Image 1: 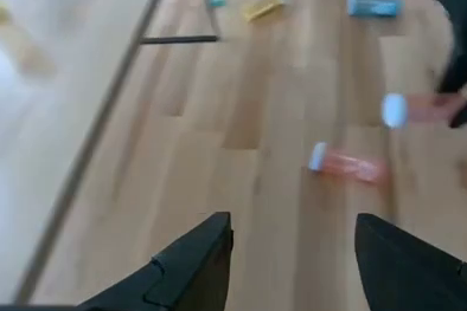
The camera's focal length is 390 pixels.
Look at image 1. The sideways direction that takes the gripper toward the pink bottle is right.
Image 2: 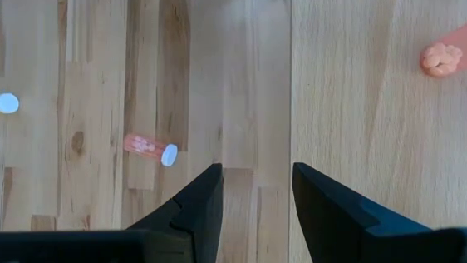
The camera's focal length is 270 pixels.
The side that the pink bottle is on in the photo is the right.
